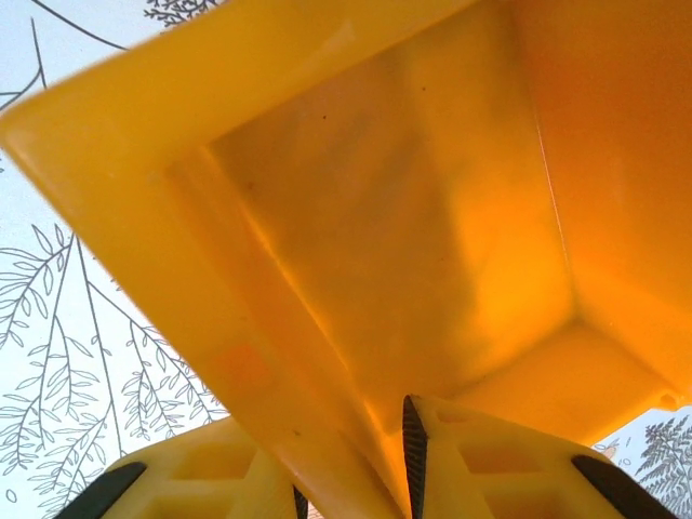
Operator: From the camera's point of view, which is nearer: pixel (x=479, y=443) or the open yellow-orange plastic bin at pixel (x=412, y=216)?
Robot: Pixel (x=479, y=443) is closer to the camera.
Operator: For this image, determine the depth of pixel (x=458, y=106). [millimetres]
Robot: It's roughly 127 millimetres from the lens.
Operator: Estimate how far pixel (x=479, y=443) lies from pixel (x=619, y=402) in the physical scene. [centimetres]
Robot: That's roughly 11 centimetres.
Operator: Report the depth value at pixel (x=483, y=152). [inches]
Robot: Estimated at 5 inches.
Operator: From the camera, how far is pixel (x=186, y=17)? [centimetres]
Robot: 10 centimetres.
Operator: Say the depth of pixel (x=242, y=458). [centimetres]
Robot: I'd say 7 centimetres.
